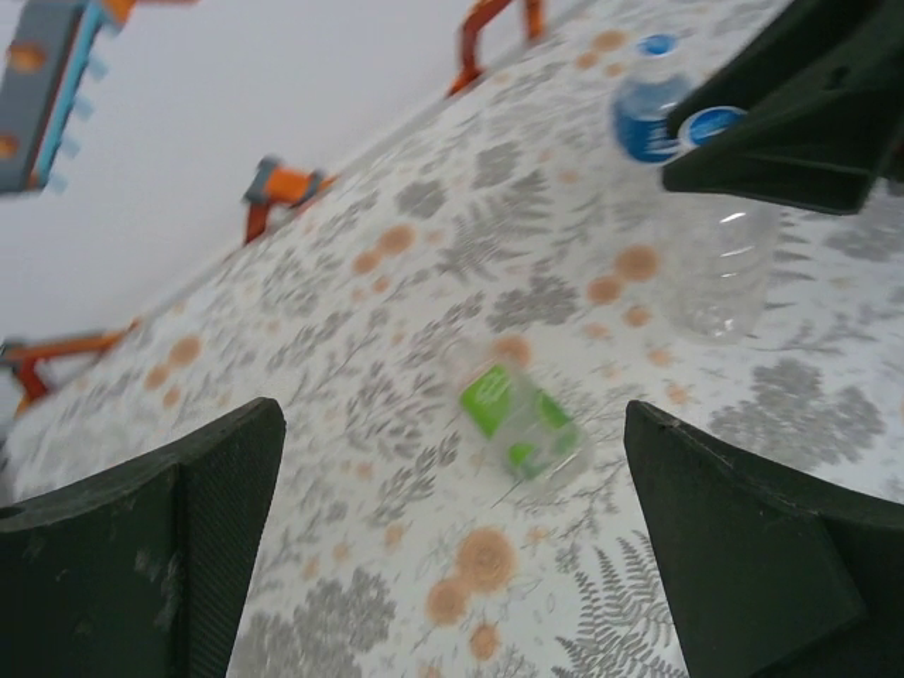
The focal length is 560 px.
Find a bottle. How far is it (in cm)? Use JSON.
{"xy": [541, 444], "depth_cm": 39.3}
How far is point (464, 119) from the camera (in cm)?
66.6
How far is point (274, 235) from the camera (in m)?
0.661
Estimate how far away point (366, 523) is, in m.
0.460
